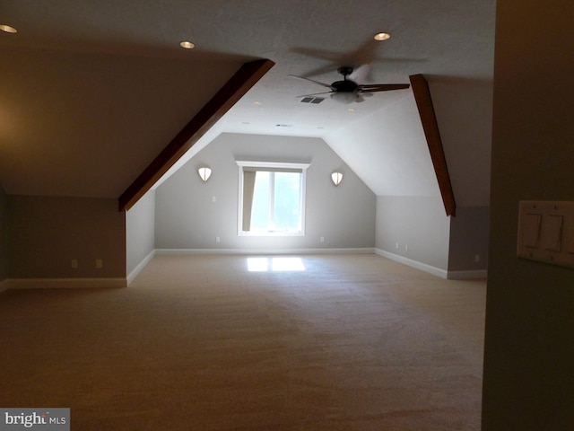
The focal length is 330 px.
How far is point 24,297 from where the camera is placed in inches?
163

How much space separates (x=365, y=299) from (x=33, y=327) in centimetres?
368

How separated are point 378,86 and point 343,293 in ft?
8.86

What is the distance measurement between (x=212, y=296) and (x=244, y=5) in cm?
331

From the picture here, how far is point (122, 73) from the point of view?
10.8ft

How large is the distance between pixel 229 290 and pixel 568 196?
172 inches

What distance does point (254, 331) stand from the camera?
3.24 meters

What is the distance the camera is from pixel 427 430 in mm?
1928

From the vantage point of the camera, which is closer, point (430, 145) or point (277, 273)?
point (430, 145)

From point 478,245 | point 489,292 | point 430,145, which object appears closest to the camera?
point 489,292

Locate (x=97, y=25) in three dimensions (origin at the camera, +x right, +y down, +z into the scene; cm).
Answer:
(-152, -152, 266)

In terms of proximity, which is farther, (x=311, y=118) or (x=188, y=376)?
(x=311, y=118)

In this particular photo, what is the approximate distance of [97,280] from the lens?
15.4ft

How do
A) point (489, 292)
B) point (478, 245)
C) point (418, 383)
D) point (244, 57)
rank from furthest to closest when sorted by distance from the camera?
point (478, 245)
point (244, 57)
point (418, 383)
point (489, 292)

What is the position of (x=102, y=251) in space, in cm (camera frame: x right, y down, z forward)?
(-260, 51, 469)

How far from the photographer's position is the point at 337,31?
2.77m

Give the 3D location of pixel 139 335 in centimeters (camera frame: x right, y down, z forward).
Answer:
(-140, 113, 314)

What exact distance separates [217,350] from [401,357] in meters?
1.56

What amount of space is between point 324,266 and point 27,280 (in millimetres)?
4677

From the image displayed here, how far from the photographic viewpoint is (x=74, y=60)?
123 inches

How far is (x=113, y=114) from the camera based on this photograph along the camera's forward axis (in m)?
3.63

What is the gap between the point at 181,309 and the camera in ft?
12.7

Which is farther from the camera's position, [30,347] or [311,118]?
[311,118]
